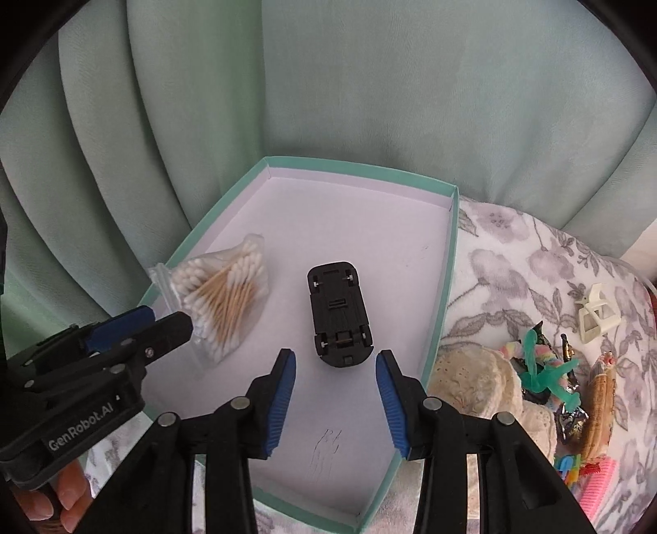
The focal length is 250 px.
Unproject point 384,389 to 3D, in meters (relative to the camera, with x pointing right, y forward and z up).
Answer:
(0.022, 0.101, -0.043)

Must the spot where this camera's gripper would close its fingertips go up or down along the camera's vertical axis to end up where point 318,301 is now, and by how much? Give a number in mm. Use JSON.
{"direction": "up", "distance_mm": 29}

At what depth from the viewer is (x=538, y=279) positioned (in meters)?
0.186

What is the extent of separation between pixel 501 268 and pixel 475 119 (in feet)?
0.479

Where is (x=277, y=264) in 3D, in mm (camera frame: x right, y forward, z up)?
(-50, 222, 23)

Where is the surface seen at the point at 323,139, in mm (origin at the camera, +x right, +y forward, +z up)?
(-11, 257, 176)

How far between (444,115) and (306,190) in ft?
0.575

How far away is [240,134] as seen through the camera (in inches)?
9.53

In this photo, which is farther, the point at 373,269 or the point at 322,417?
the point at 373,269

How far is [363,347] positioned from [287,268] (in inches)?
4.13

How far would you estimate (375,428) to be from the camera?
0.143 meters

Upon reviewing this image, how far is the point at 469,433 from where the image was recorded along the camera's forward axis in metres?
0.064

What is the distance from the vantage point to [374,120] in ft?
0.711

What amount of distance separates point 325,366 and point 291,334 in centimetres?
3.6

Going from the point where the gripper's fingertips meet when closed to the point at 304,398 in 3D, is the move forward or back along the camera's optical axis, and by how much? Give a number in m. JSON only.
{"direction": "forward", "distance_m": 0.029}

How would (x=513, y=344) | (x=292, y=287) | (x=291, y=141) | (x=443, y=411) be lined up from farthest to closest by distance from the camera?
(x=291, y=141) → (x=292, y=287) → (x=513, y=344) → (x=443, y=411)

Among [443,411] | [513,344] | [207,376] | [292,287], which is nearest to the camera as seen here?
[443,411]

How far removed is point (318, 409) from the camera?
0.503ft

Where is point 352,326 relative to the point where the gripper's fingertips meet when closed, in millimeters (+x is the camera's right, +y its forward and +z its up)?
(11, 28, 13)

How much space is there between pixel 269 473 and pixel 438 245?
0.229m

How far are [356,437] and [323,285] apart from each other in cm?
10.3

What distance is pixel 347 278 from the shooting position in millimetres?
172

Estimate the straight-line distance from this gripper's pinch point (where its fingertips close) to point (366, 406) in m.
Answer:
0.050

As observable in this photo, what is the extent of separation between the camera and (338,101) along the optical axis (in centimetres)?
20.8

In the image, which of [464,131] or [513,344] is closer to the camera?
[513,344]

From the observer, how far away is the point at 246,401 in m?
0.077
